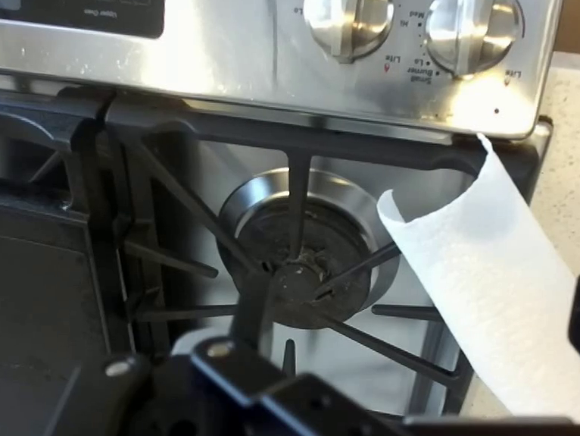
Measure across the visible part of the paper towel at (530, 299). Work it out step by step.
Real span ~ 8.1 cm
Endpoints: (458, 345), (572, 273)
Apparent span = sqrt((572 - 458)**2 + (345 - 273)**2) = 135 px
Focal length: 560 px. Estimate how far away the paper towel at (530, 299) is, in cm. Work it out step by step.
Distance = focal length * real span / apparent span = 560 * 8.1 / 135 = 33.6 cm
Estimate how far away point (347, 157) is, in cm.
34.6
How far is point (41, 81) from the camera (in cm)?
37.0
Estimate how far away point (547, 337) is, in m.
0.343
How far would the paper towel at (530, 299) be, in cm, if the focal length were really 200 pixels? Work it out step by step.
Distance = focal length * real span / apparent span = 200 * 8.1 / 135 = 12.0 cm
